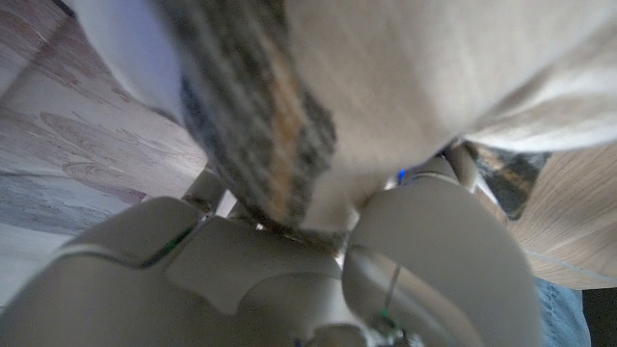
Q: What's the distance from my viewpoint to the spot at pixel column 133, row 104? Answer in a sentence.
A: The spot at pixel column 133, row 104 has a depth from the camera of 31.9 centimetres.
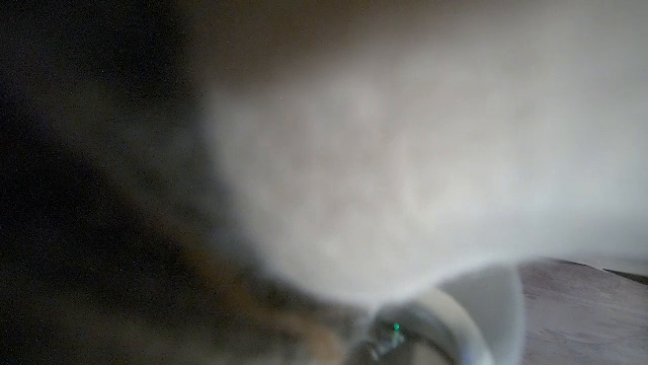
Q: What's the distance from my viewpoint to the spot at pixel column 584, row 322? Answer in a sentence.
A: The spot at pixel column 584, row 322 has a depth from the camera of 33.0 centimetres.
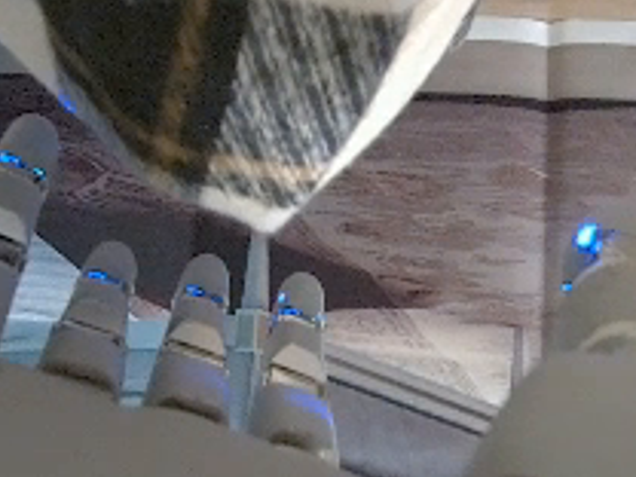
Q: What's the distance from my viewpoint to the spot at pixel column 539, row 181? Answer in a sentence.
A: The spot at pixel column 539, row 181 has a depth from the camera of 46.6 centimetres.
